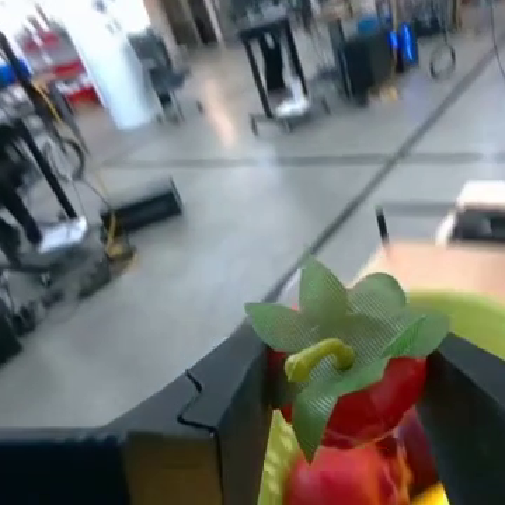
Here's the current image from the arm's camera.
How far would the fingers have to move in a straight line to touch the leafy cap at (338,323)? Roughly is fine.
~2cm
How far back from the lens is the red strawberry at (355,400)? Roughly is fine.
~8cm
